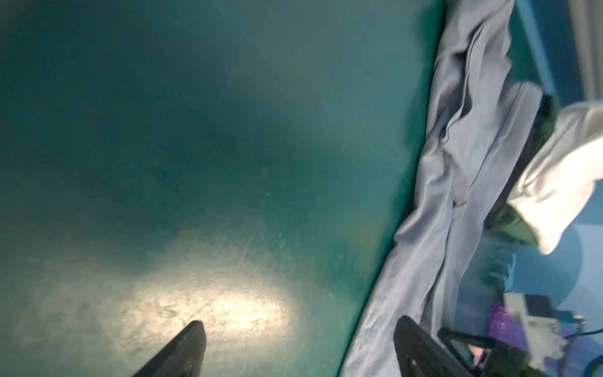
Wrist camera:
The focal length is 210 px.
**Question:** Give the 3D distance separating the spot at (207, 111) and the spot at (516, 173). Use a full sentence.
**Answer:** The vector from the spot at (207, 111) to the spot at (516, 173) has a length of 51.6 cm.

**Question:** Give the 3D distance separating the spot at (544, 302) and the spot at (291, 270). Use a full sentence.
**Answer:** The vector from the spot at (544, 302) to the spot at (291, 270) has a length of 34.8 cm.

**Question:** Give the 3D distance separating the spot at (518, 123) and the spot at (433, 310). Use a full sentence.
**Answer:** The vector from the spot at (518, 123) to the spot at (433, 310) has a length of 32.0 cm.

